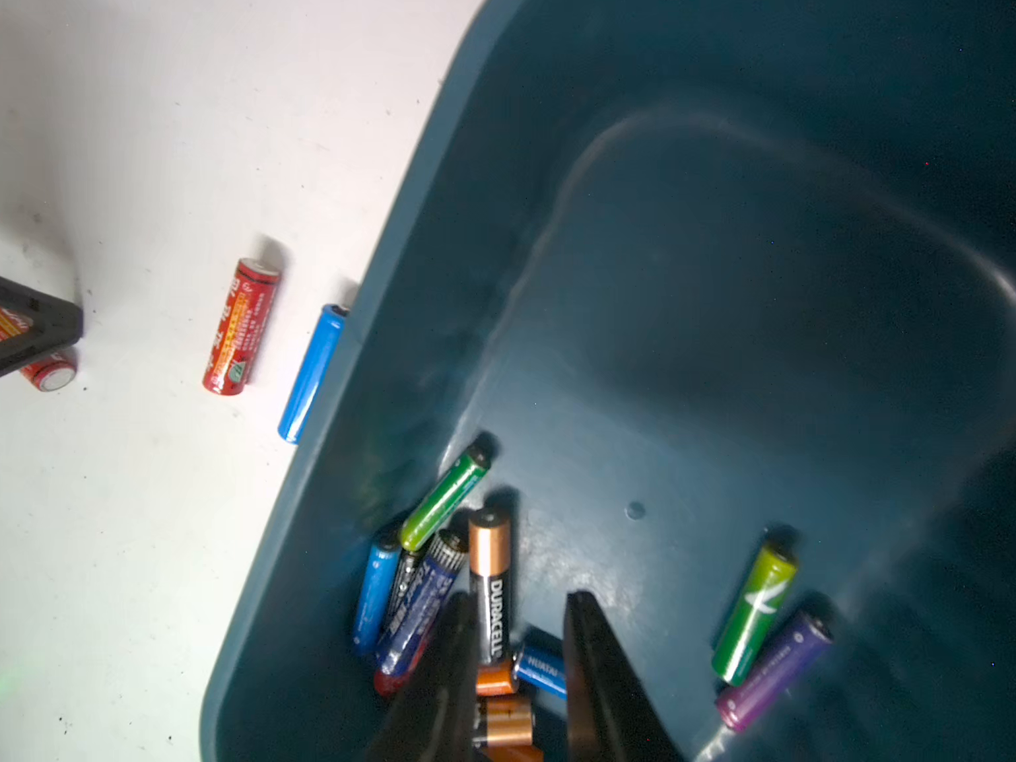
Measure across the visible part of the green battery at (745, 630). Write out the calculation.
Actual span ≈ 4.5 cm
Edge pixels: (723, 679), (782, 550)
Span in pixels = √((782 − 723)² + (679 − 550)²) = 142 px
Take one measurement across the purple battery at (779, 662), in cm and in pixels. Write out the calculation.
Actual span ≈ 4.5 cm
Edge pixels: (723, 720), (821, 621)
Span in pixels = √((821 − 723)² + (720 − 621)²) = 139 px
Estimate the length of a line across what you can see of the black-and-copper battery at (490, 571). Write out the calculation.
Actual span ≈ 5.1 cm
Edge pixels: (489, 507), (492, 664)
Span in pixels = √((492 − 489)² + (664 − 507)²) = 157 px
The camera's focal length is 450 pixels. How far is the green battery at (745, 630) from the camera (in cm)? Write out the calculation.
Distance from the camera = focal length × actual span ÷ span in pixels = 450 × 4.5 ÷ 142 = 14.3 cm
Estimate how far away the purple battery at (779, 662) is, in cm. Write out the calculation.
Distance from the camera = focal length × actual span ÷ span in pixels = 450 × 4.5 ÷ 139 = 14.6 cm
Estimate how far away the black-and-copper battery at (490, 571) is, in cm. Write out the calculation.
Distance from the camera = focal length × actual span ÷ span in pixels = 450 × 5.1 ÷ 157 = 14.6 cm
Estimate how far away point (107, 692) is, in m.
0.222
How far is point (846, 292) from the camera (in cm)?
12.3
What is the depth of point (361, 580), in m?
0.163
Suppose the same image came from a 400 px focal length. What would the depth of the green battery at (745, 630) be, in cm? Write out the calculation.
Distance from the camera = focal length × actual span ÷ span in pixels = 400 × 4.5 ÷ 142 = 12.7 cm
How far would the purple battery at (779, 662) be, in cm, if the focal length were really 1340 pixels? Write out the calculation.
Distance from the camera = focal length × actual span ÷ span in pixels = 1340 × 4.5 ÷ 139 = 43.4 cm
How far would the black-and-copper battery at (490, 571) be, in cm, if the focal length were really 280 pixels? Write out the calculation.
Distance from the camera = focal length × actual span ÷ span in pixels = 280 × 5.1 ÷ 157 = 9.1 cm
